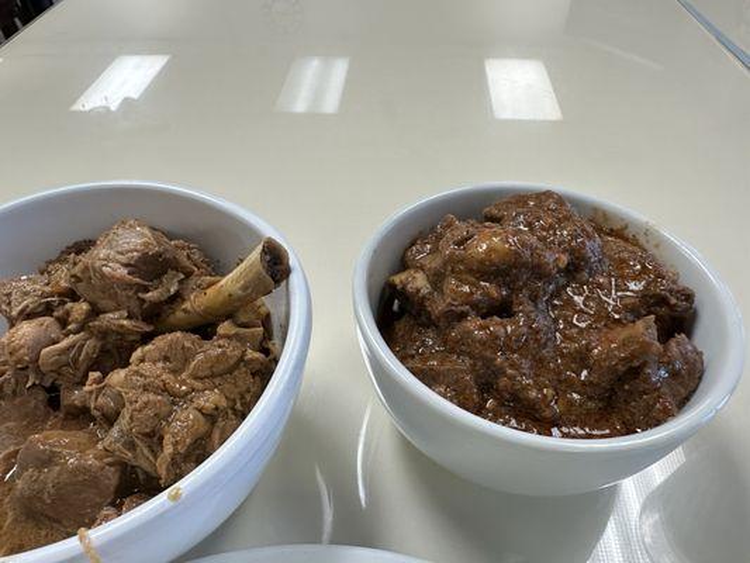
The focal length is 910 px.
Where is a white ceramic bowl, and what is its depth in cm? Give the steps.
Position in the image: (514, 445)
Opposite edges: (359, 338), (733, 389)
Size in pixels = √((733 − 359)² + (389 − 338)²) = 377 px
Physical size ≈ 11.9 cm
Depth = focal length × physical size / size in pixels = 910 × 11.9 / 377 = 28.7 cm
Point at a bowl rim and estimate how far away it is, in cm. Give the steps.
Position in the image: (518, 435)
Opposite edges: (352, 289), (738, 379)
Size in pixels = √((738 − 352)² + (379 − 289)²) = 396 px
Physical size ≈ 12.2 cm
Depth = focal length × physical size / size in pixels = 910 × 12.2 / 396 = 28.0 cm
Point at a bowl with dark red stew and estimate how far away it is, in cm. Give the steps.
Position in the image: (542, 335)
Opposite edges: (353, 296), (739, 377)
Size in pixels = √((739 − 353)² + (377 − 296)²) = 394 px
Physical size ≈ 13.2 cm
Depth = focal length × physical size / size in pixels = 910 × 13.2 / 394 = 30.5 cm
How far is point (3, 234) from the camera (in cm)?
33.7
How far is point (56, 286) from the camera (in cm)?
31.9
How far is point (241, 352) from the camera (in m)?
0.293
